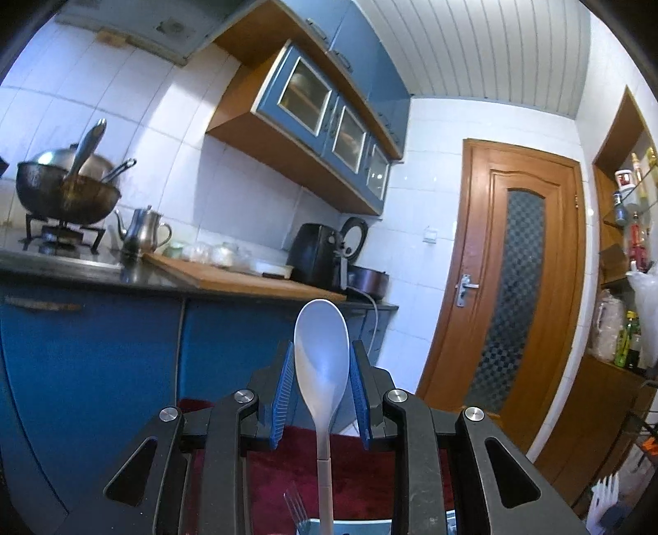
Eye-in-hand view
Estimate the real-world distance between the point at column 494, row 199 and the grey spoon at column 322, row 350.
Around 152.8 centimeters
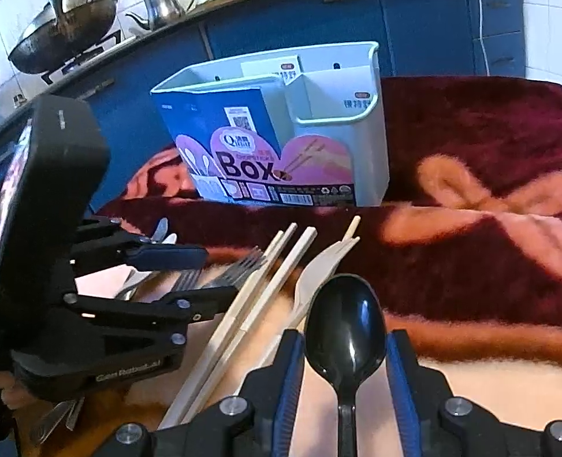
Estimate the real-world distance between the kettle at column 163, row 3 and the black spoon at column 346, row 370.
Around 115.7 centimeters
